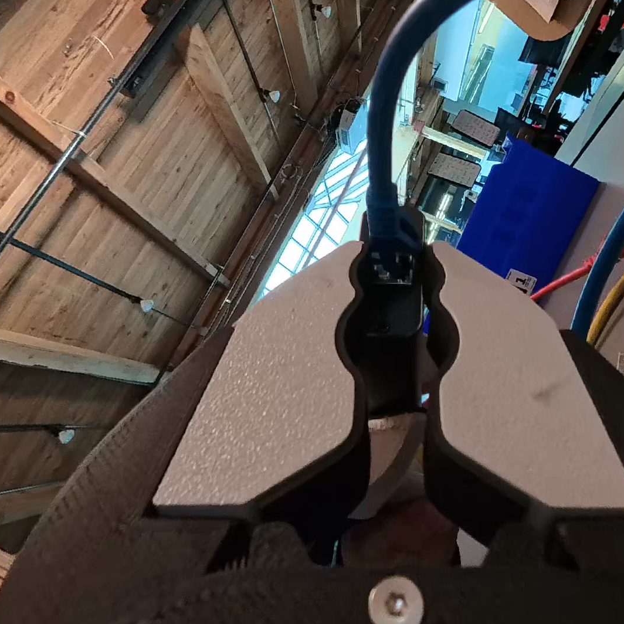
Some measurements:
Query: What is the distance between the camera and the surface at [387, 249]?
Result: 128 millimeters
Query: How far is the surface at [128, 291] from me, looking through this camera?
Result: 4741 millimeters
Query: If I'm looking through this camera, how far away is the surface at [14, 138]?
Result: 3067 millimeters
